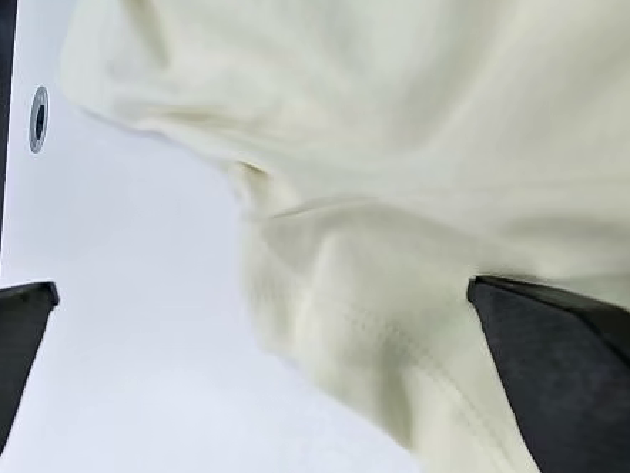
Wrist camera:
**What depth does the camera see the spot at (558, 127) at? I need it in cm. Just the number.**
9.6

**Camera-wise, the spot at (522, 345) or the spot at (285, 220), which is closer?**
spot at (522, 345)

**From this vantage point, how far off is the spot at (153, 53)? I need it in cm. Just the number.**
22.9

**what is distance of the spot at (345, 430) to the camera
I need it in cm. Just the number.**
11.9

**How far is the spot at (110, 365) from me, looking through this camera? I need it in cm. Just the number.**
24.6

